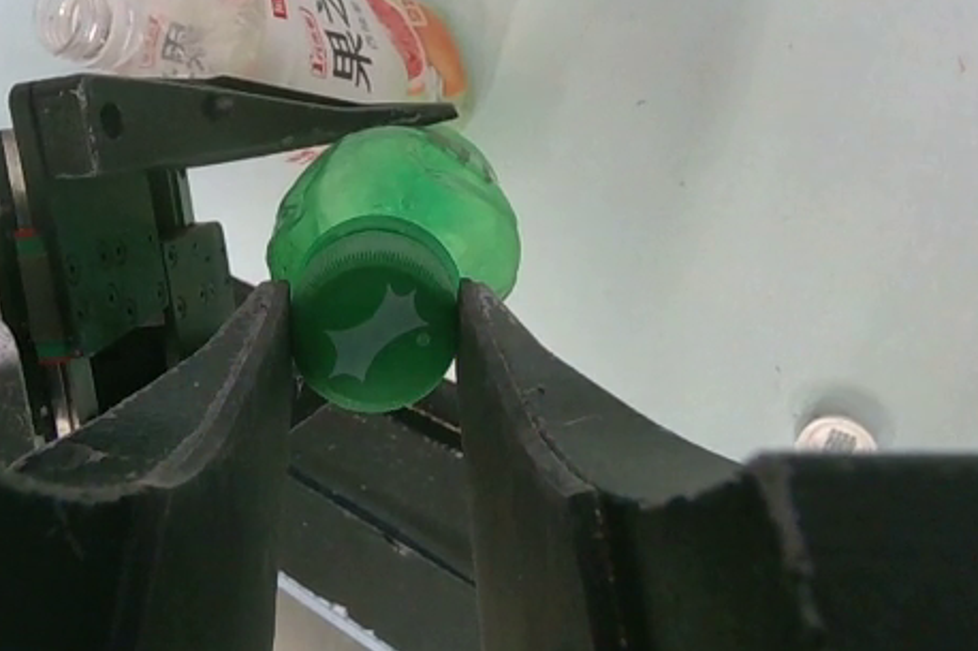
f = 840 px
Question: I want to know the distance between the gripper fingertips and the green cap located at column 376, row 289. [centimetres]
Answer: 1.1 centimetres

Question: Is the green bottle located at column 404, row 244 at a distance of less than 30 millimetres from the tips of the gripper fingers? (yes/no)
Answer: yes

